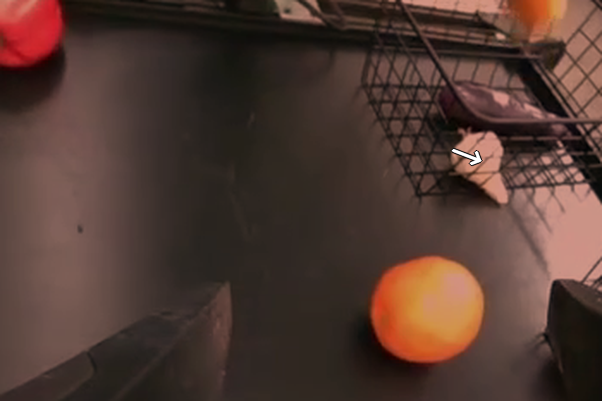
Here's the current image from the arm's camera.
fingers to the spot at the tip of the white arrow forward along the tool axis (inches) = 16
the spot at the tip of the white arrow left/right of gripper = right
